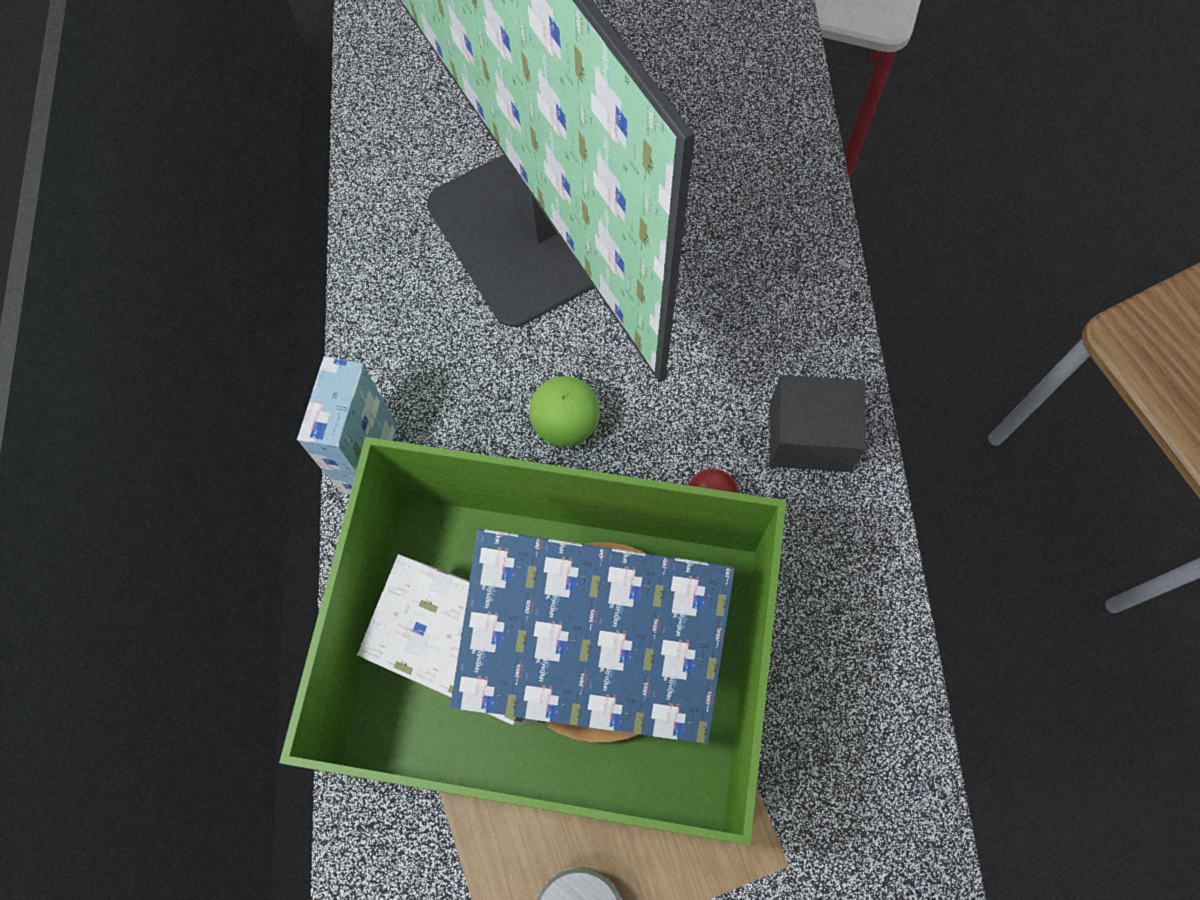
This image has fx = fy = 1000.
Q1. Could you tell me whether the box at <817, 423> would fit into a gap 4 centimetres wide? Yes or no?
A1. no

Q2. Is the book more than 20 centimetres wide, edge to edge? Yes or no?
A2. no

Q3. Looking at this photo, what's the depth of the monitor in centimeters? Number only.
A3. 88.9

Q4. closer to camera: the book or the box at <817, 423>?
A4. book

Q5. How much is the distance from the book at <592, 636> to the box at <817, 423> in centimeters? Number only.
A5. 34.3

